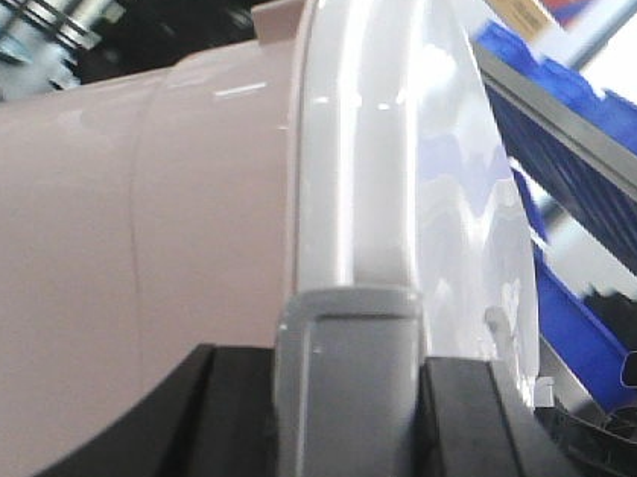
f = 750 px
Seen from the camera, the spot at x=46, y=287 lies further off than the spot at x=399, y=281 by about 6.1 cm.
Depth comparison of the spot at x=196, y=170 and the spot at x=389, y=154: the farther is the spot at x=196, y=170.
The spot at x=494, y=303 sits 20.7 cm from the camera.
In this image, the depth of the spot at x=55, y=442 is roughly 16.5 cm.
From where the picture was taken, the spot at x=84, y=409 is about 16.4 cm away.
